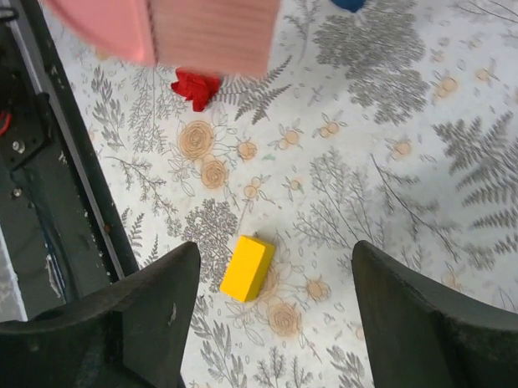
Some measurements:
Find the yellow brick and give the pixel. Answer "can't see it" if you can't see it.
[247, 268]

